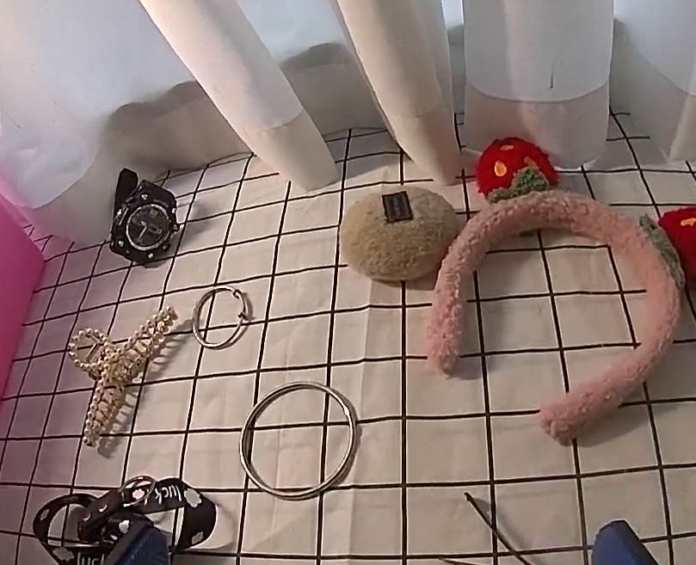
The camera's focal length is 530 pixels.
Is the pink strawberry headband at (663,314) at less than 0.5 m from the camera?
a. Yes b. No
=> a. Yes
Checking: how far is the spot at pixel (368,303) from my camera right now?
a. 0.589 m b. 0.342 m
=> b. 0.342 m
Please compare the beige fluffy clip at (397,234) and the thin hair clip at (508,547) and say which is nearer to the camera.
a. the thin hair clip b. the beige fluffy clip
=> a. the thin hair clip
Distance of the black watch at (146,225) from the lens?
a. 1.170 m b. 0.247 m c. 0.415 m d. 0.697 m
=> c. 0.415 m
